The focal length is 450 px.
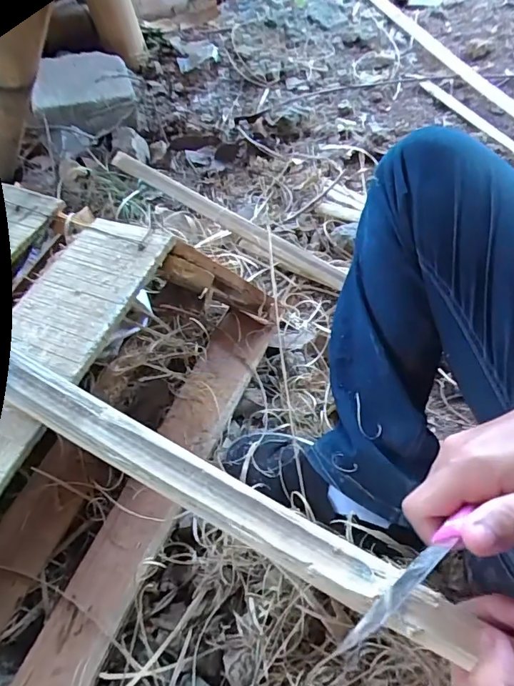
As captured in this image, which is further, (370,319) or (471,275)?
(370,319)

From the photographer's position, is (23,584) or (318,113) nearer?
(23,584)

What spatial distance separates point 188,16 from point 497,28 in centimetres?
78.3

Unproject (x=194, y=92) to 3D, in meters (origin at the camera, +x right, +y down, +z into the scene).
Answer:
(-0.148, -0.591, 1.059)

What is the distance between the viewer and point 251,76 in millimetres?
1044

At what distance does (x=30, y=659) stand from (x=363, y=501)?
0.379 meters

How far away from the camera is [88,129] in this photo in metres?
0.911

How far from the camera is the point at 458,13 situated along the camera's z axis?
45.99 inches

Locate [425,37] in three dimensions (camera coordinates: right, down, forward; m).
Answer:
(0.425, -0.771, 1.131)

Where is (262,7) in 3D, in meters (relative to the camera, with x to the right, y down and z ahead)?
(0.015, -0.916, 1.225)

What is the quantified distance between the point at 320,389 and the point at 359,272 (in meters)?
0.212

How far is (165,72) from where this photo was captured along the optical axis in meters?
1.117

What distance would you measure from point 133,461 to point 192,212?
0.645 metres

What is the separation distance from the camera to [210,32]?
3.754ft

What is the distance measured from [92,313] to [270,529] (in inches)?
6.92

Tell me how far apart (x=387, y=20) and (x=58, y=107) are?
880mm

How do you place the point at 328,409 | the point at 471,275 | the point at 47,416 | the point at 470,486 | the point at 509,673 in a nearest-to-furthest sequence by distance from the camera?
the point at 509,673 → the point at 470,486 → the point at 47,416 → the point at 471,275 → the point at 328,409

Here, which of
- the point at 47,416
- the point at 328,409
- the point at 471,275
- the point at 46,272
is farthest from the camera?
the point at 328,409

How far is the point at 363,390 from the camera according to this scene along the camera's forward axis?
1.637 feet

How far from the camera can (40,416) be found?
25.1 cm

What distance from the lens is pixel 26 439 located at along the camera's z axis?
253 millimetres

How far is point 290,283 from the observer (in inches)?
29.62

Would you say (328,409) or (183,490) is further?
(328,409)
